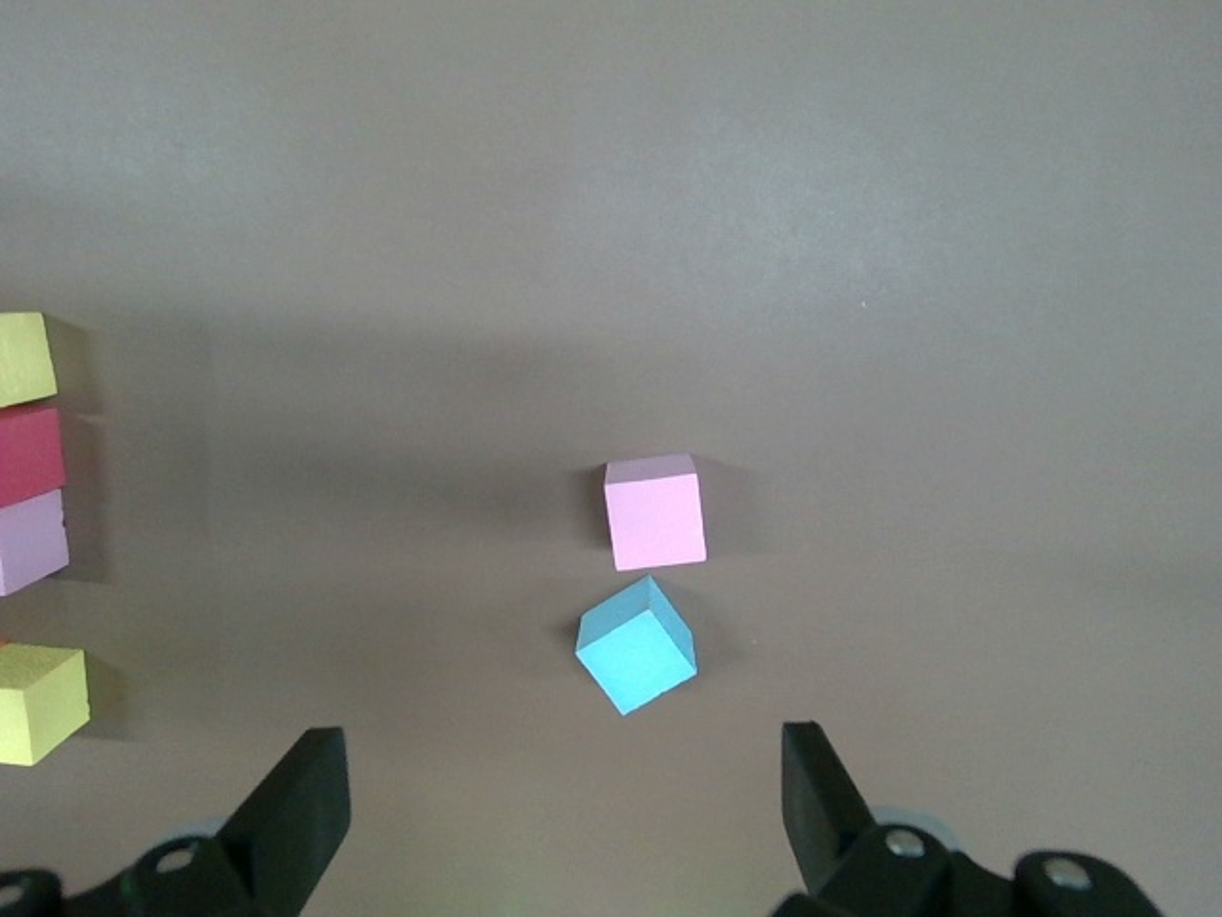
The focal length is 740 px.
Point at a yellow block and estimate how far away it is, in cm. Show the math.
Location: (44, 696)
Opposite edges: (44, 648), (44, 755)
Span in pixels = 755 − 648 = 107 px
Physical span ≈ 7.9 cm
Distance from the camera = focal length × physical span ÷ span in pixels = 740 × 7.9 ÷ 107 = 54.6 cm
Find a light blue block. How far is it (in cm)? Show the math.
Location: (634, 640)
Opposite edges: (608, 601), (663, 693)
Span in pixels = √((663 − 608)² + (693 − 601)²) = 107 px
Physical span ≈ 7.5 cm
Distance from the camera = focal length × physical span ÷ span in pixels = 740 × 7.5 ÷ 107 = 51.9 cm
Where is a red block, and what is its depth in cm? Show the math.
Location: (31, 449)
Opposite edges: (32, 405), (32, 497)
Span in pixels = 497 − 405 = 92 px
Physical span ≈ 6.5 cm
Distance from the camera = focal length × physical span ÷ span in pixels = 740 × 6.5 ÷ 92 = 52.3 cm
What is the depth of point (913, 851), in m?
0.101
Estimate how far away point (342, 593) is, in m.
0.562
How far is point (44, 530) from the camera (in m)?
0.538
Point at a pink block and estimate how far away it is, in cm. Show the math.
Location: (655, 516)
Opposite edges: (610, 518), (699, 506)
Span in pixels = √((699 − 610)² + (518 − 506)²) = 90 px
Physical span ≈ 5.7 cm
Distance from the camera = focal length × physical span ÷ span in pixels = 740 × 5.7 ÷ 90 = 46.9 cm
